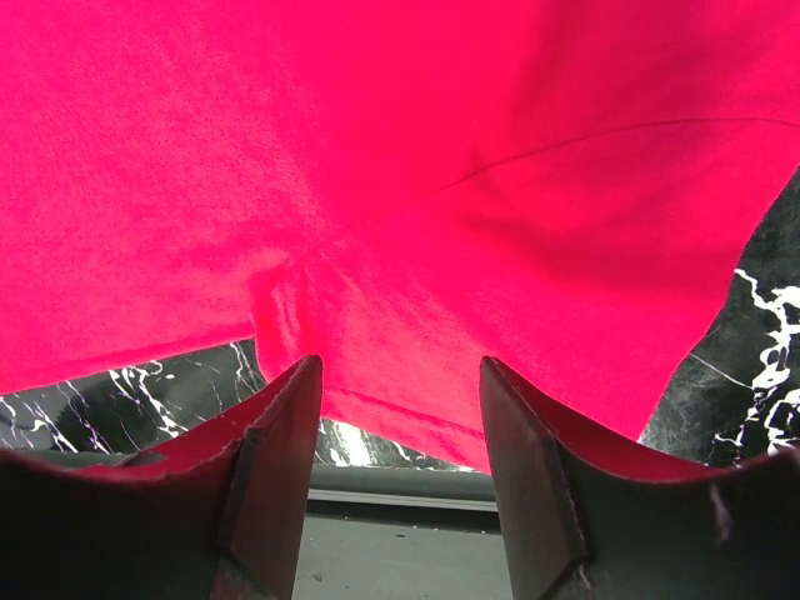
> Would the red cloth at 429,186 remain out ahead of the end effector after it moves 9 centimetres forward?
No.
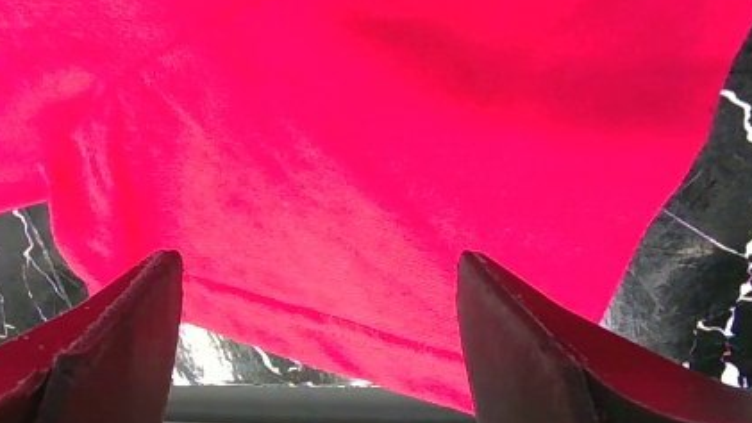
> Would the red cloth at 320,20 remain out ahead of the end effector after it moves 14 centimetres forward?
No.
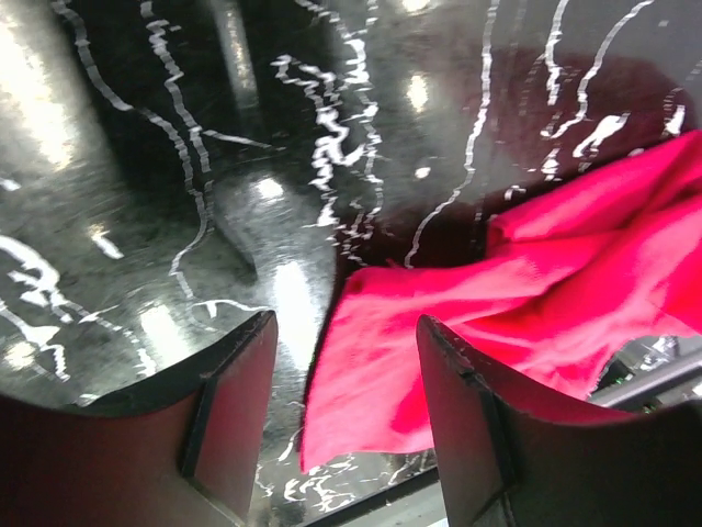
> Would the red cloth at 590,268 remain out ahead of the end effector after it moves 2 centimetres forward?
Yes.
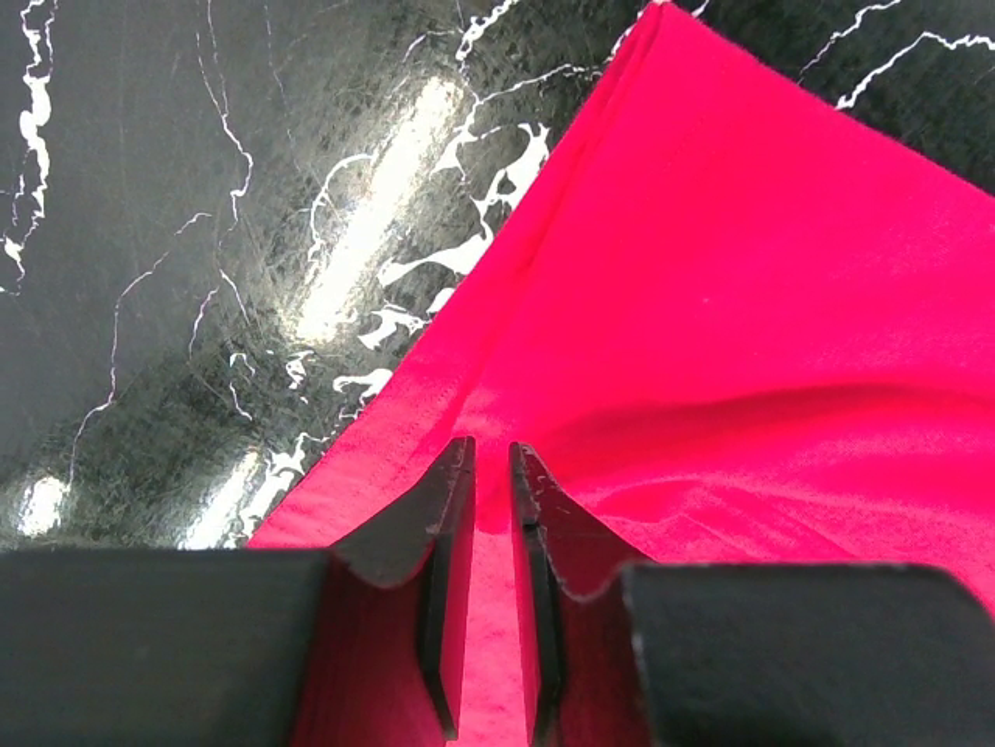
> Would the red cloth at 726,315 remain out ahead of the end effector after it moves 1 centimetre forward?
Yes.
